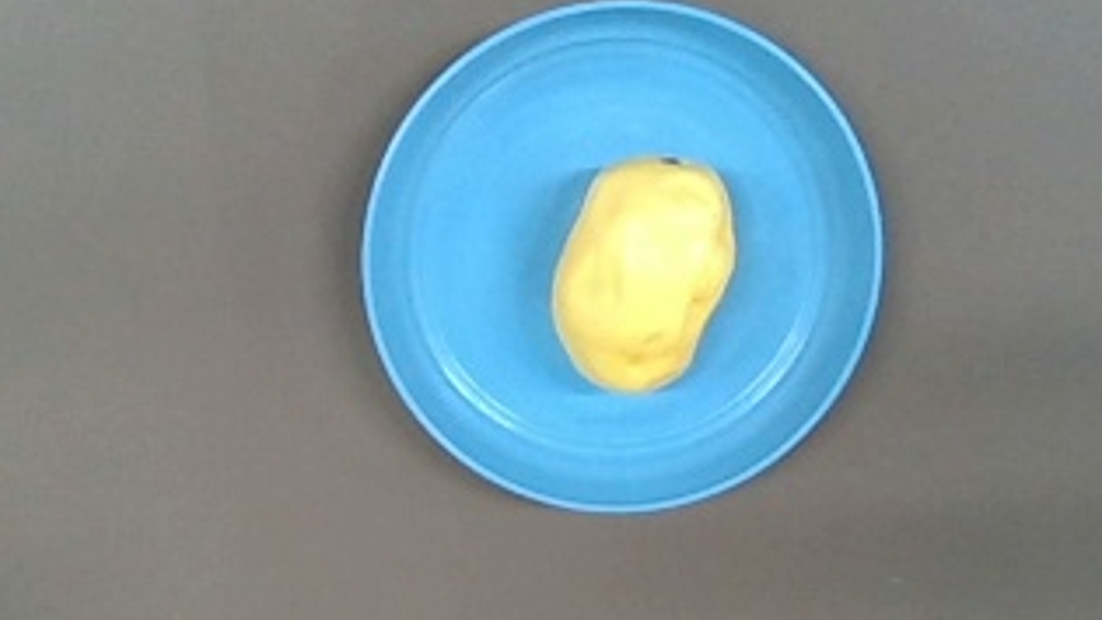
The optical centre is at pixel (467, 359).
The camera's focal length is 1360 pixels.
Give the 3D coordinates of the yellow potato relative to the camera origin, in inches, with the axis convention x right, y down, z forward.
(2.6, -1.4, 19.2)
